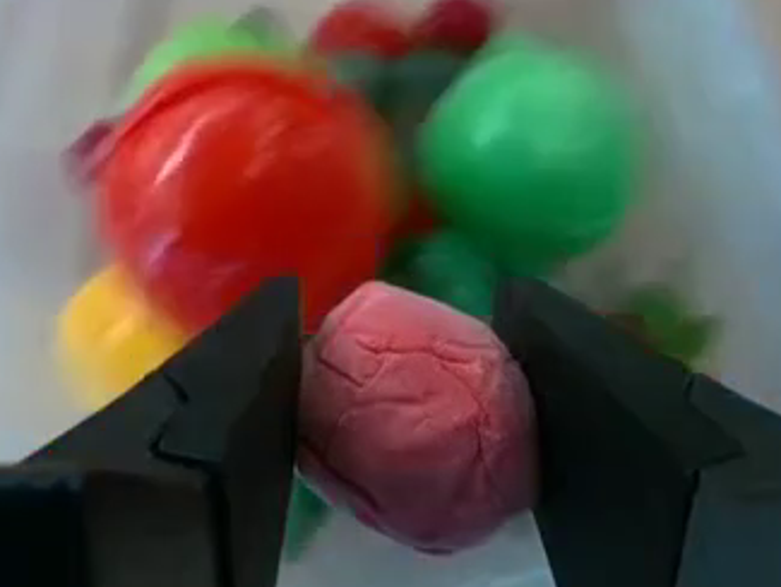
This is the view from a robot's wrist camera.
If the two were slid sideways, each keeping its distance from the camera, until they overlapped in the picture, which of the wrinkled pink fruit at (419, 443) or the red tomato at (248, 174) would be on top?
the wrinkled pink fruit
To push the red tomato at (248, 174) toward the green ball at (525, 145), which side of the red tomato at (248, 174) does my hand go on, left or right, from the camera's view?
left
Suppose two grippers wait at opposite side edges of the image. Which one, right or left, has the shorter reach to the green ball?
right
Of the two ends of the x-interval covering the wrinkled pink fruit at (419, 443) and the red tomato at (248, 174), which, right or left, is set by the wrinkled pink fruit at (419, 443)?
right
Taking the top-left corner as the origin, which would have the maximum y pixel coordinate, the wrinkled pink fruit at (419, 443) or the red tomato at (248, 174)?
the wrinkled pink fruit
